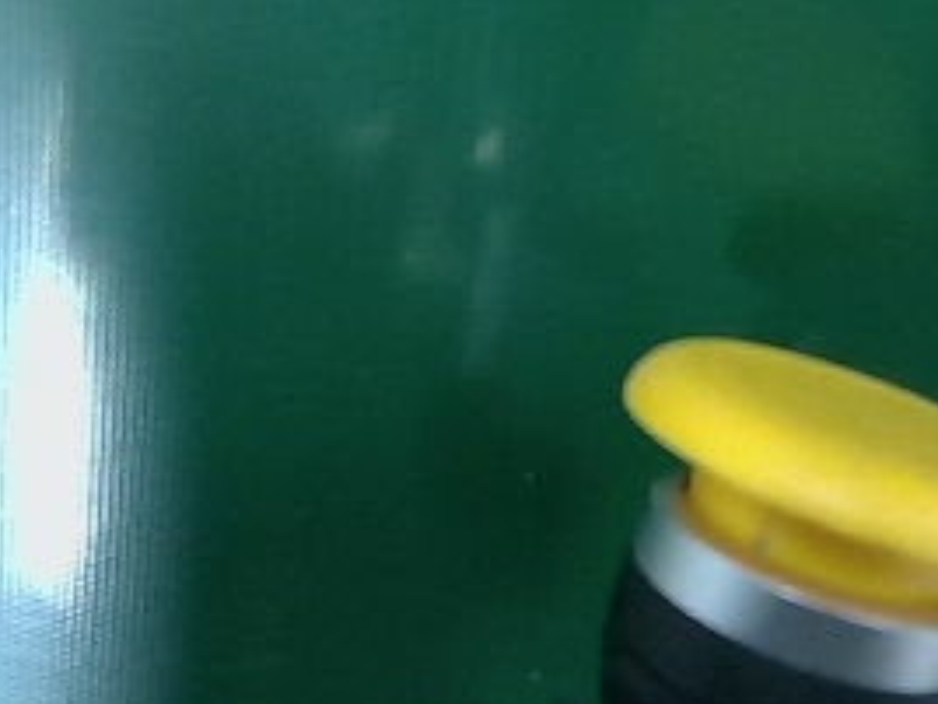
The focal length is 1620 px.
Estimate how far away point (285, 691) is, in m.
0.18
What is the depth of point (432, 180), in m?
0.17
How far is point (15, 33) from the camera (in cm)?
16.3
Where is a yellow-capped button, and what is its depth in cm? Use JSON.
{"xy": [845, 485], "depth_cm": 13.4}
